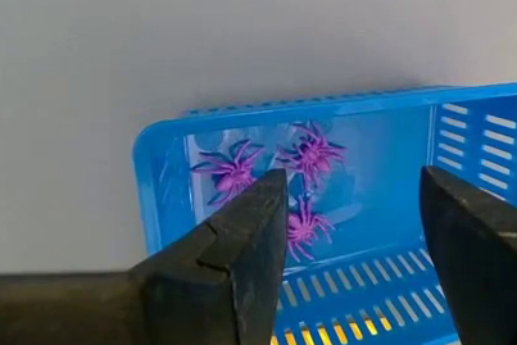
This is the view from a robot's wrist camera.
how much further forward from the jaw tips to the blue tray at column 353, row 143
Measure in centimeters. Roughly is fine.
9 centimeters from the fingertips.
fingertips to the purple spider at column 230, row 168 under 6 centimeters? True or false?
False
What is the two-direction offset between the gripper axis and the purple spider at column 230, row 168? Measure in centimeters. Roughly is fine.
Go 5 centimeters left and 3 centimeters down.
